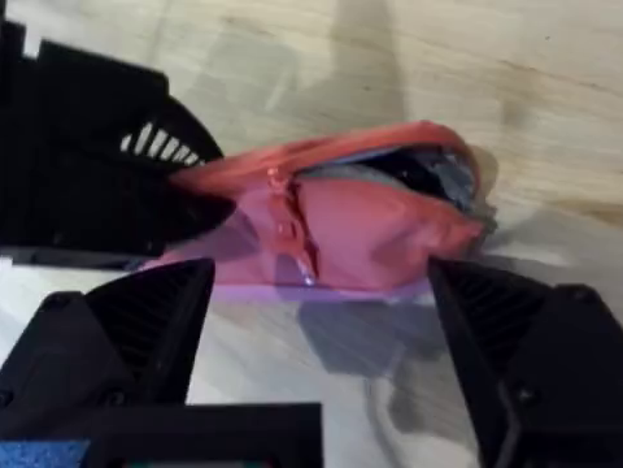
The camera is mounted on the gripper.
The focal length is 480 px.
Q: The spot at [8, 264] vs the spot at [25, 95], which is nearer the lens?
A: spot at [25, 95]
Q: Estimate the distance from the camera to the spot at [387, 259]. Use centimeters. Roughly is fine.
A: 22
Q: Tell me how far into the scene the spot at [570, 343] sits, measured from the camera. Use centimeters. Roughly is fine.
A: 12
